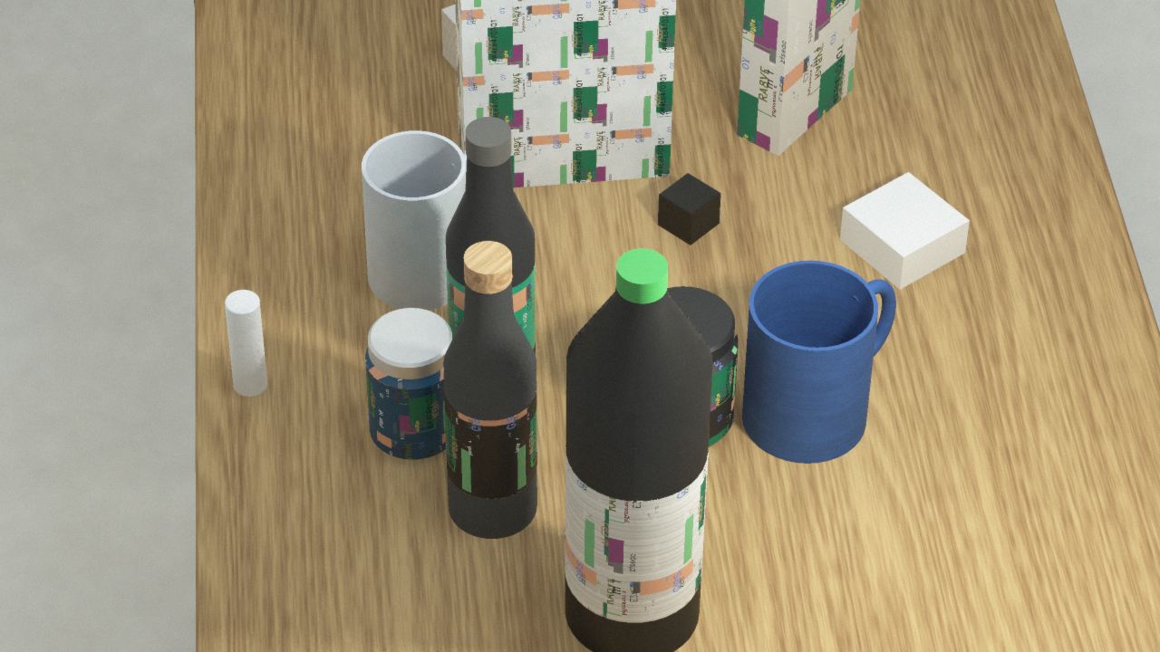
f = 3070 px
Operator: Measure how far the box located at (903,230) and the cylinder located at (246,342) are from each other.
Robot: 0.48 m.
Operator: Is the separation between the cylinder located at (246,342) and the camera under 3 m?
Robot: Yes.
Operator: What's the camera depth reading for the box located at (903,230)?
Robot: 2.21 m.
Operator: depth from camera for the mug located at (809,382)
Robot: 2.04 m.
Operator: What's the 3D distance the cube located at (689,208) to the mug located at (809,382)?
Robot: 0.24 m.
Operator: If I'm looking through this camera, how far away is point (771,416)?
Robot: 2.08 m.
Operator: Which is further into the scene, point (721,397) or point (652,362)?
Robot: Point (721,397).
